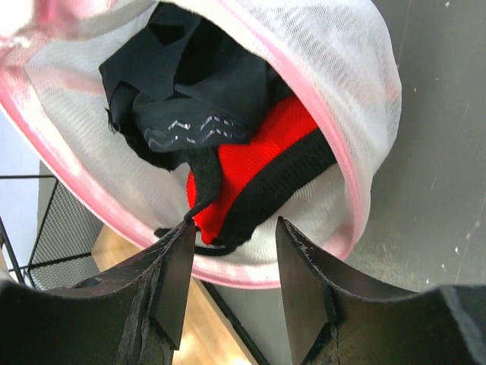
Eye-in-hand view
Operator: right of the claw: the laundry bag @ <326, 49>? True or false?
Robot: true
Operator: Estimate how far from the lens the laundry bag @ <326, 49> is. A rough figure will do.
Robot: That's 0.10 m.
